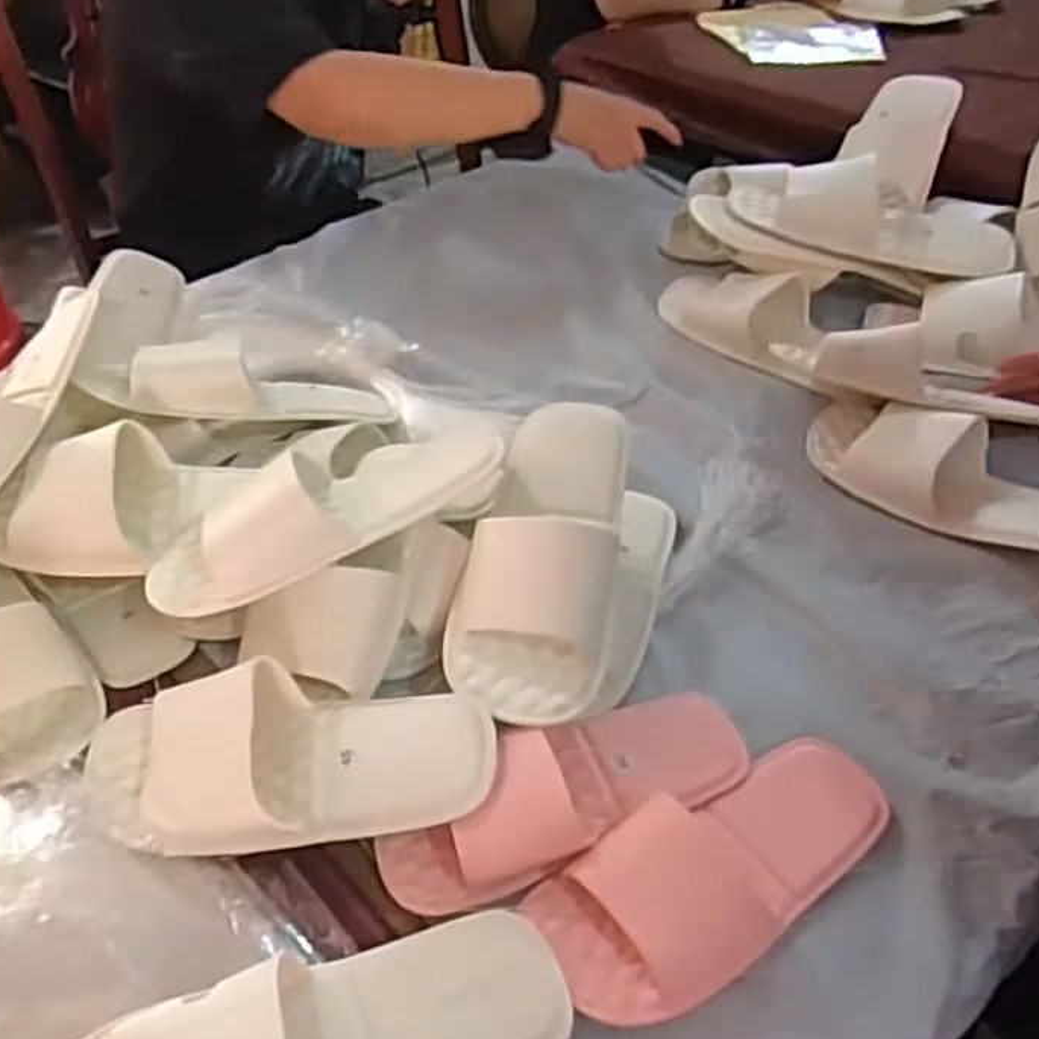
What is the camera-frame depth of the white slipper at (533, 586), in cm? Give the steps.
Opposite edges: (556, 404), (513, 725)
Actual size across the view ≈ 21.7 cm
Size in the image = √((556 − 513)² + (725 − 404)²) = 324 px
Focal length ≈ 970 px
Distance = focal length × actual size / size in the image = 970 × 21.7 / 324 = 65.0 cm
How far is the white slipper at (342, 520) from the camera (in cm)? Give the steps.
Opposite edges: (145, 584), (499, 430)
Actual size across the view ≈ 26.6 cm
Size in the image = √((499 − 145)² + (584 − 430)²) = 386 px
Distance = focal length × actual size / size in the image = 970 × 26.6 / 386 = 66.8 cm
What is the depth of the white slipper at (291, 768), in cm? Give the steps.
Opposite edges: (85, 778), (494, 725)
Actual size across the view ≈ 25.1 cm
Size in the image = √((494 − 85)² + (778 − 725)²) = 412 px
Distance = focal length × actual size / size in the image = 970 × 25.1 / 412 = 59.1 cm
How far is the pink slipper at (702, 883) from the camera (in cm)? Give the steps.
Opposite edges: (570, 998), (866, 770)
Actual size across the view ≈ 20.7 cm
Size in the image = √((866 − 570)² + (998 − 770)²) = 374 px
Distance = focal length × actual size / size in the image = 970 × 20.7 / 374 = 53.7 cm
